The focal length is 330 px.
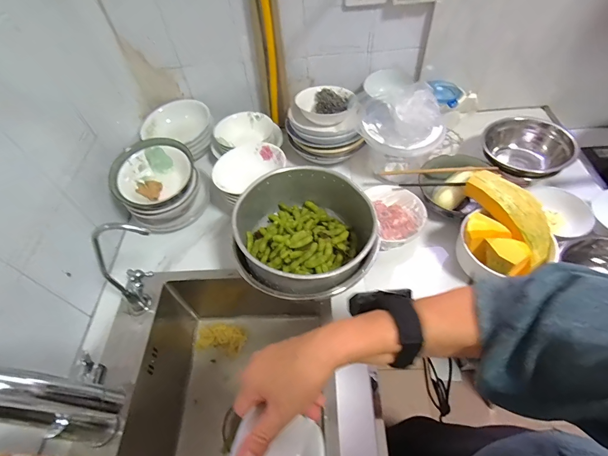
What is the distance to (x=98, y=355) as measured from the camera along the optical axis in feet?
1.80

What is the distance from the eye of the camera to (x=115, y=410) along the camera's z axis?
0.907 ft

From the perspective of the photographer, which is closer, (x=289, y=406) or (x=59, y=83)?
(x=289, y=406)

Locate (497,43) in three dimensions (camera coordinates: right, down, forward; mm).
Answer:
(458, -438, 789)

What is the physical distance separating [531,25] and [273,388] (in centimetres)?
92.8

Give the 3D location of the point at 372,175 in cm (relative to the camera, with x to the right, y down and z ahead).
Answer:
(15.9, -12.2, 77.1)

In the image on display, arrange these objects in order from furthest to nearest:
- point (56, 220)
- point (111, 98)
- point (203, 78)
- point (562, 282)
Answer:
point (203, 78) > point (111, 98) > point (56, 220) > point (562, 282)

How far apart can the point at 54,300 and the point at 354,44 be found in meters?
0.78

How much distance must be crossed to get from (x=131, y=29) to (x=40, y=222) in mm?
481

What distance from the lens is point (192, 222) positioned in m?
0.71

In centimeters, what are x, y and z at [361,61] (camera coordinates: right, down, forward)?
(13.8, -39.9, 79.7)

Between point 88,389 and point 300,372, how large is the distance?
0.17 meters

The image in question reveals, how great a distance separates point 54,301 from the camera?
0.54 m

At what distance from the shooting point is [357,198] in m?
0.58

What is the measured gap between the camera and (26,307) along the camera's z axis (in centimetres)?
49.2

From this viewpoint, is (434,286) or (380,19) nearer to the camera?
(434,286)

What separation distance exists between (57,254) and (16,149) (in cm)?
17.0

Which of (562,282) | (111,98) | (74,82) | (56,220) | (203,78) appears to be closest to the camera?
(562,282)

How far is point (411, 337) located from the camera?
28.7cm

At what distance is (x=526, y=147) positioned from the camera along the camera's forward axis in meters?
0.75

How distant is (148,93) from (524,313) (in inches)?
35.92

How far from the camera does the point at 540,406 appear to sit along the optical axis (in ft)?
0.84

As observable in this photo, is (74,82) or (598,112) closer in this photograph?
(74,82)
